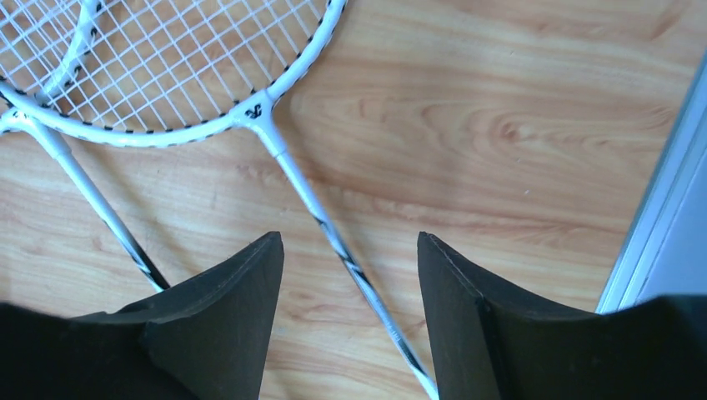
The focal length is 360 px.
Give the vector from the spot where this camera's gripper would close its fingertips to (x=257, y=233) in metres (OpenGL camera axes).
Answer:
(-0.047, -0.003, -0.056)

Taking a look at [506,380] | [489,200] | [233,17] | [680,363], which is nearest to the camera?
[680,363]

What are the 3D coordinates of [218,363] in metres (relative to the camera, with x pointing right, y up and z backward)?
(-0.028, -0.036, -0.077)

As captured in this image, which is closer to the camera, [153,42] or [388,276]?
[153,42]

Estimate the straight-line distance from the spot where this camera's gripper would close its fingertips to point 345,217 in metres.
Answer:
0.054

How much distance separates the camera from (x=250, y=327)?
0.329ft

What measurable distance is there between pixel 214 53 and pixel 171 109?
3.8cm

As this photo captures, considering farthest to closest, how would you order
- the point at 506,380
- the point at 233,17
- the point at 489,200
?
1. the point at 489,200
2. the point at 233,17
3. the point at 506,380

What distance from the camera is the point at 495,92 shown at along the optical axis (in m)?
0.185

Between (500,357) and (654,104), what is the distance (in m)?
0.197

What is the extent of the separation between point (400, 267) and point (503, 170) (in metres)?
0.080

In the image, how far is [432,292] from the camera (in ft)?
0.386

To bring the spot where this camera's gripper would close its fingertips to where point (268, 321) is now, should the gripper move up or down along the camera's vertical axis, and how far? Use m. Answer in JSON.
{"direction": "down", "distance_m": 0.024}

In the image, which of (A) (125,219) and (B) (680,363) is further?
(A) (125,219)

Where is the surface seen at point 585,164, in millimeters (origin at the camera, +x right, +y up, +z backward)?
(130, 18, -195)

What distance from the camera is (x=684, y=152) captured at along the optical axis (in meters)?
0.195

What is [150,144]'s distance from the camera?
0.176m

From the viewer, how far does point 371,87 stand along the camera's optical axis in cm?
18.5

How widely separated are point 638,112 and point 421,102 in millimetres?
116

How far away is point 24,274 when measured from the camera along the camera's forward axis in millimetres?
213

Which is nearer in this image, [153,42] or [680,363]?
[680,363]

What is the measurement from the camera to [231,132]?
0.626 ft

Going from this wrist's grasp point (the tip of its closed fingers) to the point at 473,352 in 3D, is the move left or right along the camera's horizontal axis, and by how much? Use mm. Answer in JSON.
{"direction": "right", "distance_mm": 34}

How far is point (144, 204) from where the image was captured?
0.201 meters

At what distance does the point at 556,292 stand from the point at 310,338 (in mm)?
153

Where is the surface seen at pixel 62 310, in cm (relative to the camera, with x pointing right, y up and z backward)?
(-17.8, -7.0, -21.9)

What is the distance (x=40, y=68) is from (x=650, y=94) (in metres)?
0.315
